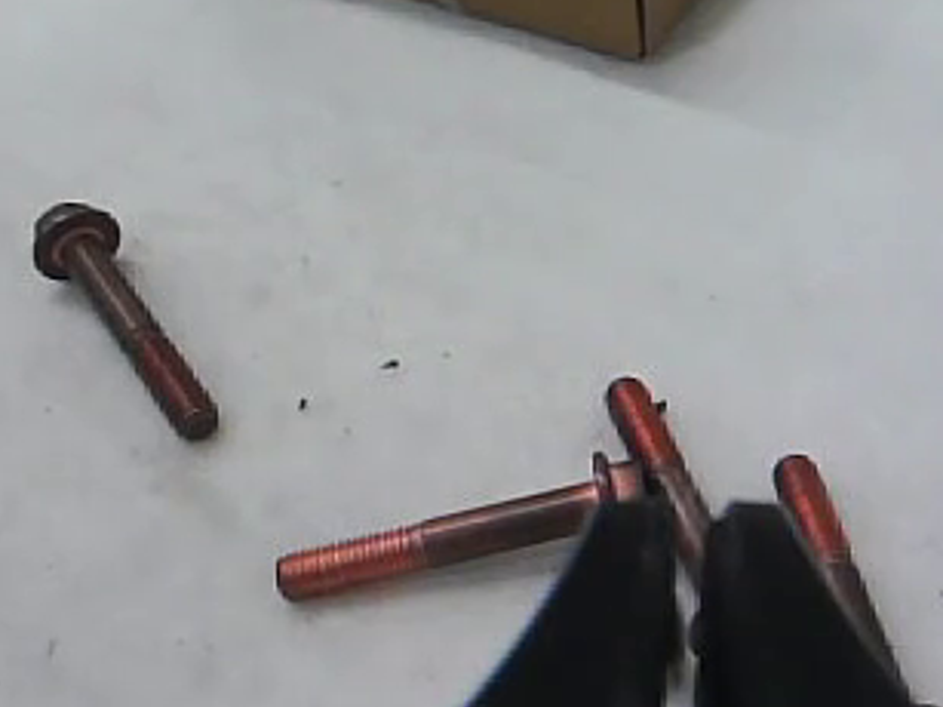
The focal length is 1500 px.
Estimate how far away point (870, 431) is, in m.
0.324
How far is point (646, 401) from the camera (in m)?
0.321
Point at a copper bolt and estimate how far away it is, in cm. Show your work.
Pixel: (554, 514)
Endpoints: (282, 593), (641, 475)
Size in the image = sqrt((641 - 282)^2 + (593 - 475)^2) = 378 px
True size ≈ 7.4 cm
Depth = focal length * true size / size in the image = 1500 * 7.4 / 378 = 29.4 cm
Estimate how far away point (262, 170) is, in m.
0.390
